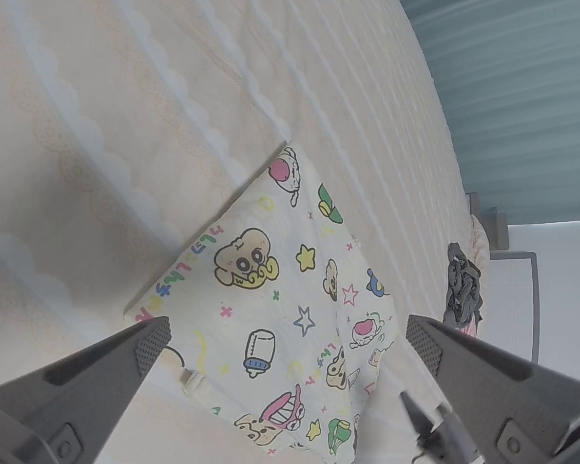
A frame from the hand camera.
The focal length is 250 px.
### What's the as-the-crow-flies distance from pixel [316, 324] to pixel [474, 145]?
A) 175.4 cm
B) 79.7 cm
A

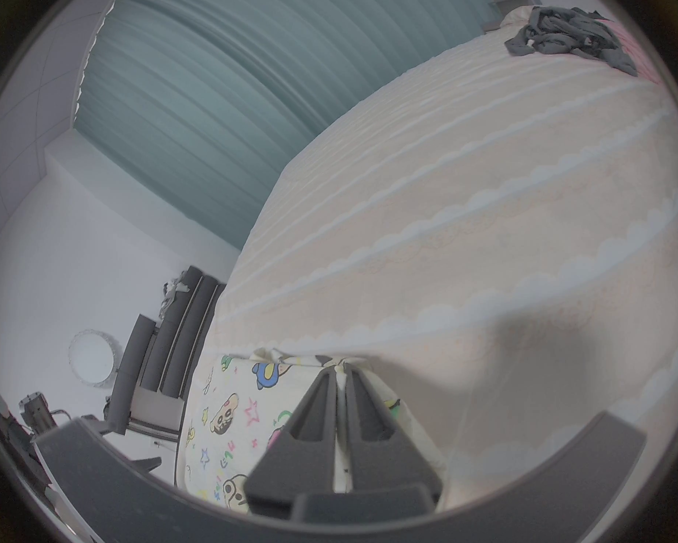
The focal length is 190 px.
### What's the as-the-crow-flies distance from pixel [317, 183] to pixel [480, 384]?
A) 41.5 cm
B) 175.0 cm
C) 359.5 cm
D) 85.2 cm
A

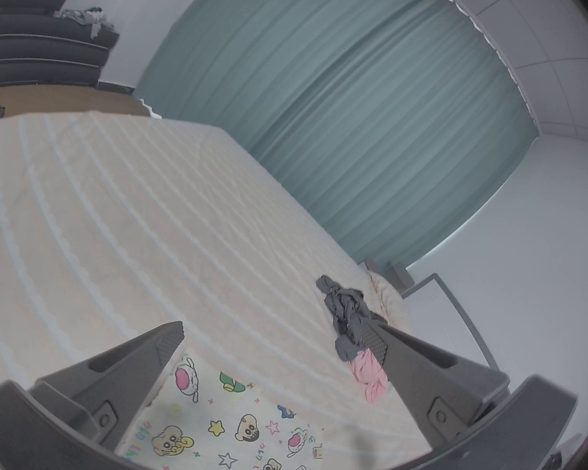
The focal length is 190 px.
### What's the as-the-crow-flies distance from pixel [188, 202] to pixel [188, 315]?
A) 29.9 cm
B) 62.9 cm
A

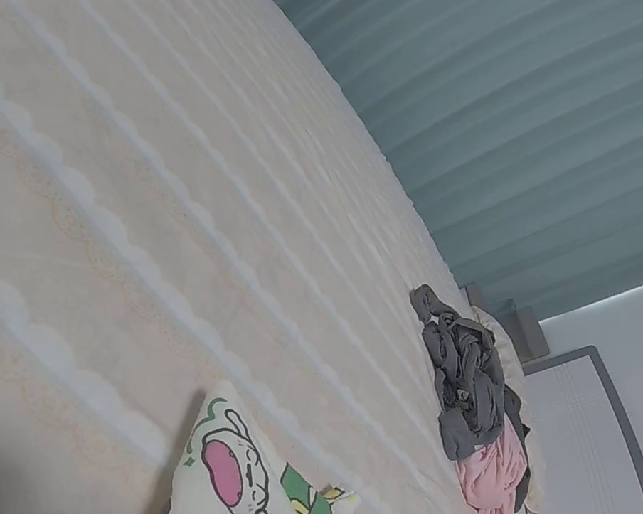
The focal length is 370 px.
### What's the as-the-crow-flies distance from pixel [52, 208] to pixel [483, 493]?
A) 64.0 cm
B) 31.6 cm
A

